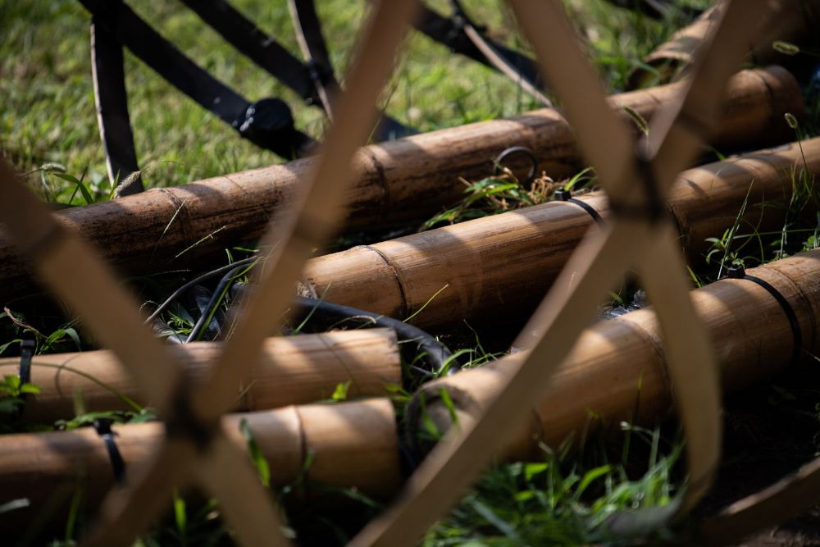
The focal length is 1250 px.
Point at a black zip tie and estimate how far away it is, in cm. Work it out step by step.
Pixel: (782, 304)
Opposite edges: (741, 266), (802, 348)
Apparent size = √((802 − 741)² + (348 − 266)²) = 102 px
Physical size ≈ 10.0 cm
Depth = focal length × physical size / apparent size = 1250 × 10.0 / 102 = 122.5 cm
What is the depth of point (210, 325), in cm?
125.8
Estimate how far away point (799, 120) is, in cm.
169.4
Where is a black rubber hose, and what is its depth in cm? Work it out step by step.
Pixel: (328, 321)
Opposite edges: (178, 289), (458, 362)
Apparent size = √((458 − 178)² + (362 − 289)²) = 289 px
Physical size ≈ 28.1 cm
Depth = focal length × physical size / apparent size = 1250 × 28.1 / 289 = 121.5 cm
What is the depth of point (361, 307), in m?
1.253
